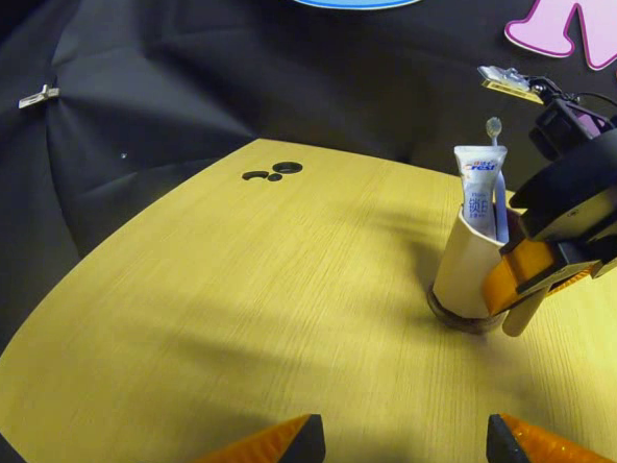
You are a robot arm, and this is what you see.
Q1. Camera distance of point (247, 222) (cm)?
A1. approximately 44 cm

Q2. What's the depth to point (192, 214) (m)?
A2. approximately 0.45 m

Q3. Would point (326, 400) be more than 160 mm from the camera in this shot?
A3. yes

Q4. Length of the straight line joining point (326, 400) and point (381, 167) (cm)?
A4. approximately 50 cm

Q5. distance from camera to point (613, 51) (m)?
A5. approximately 0.30 m

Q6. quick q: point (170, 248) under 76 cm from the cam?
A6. yes

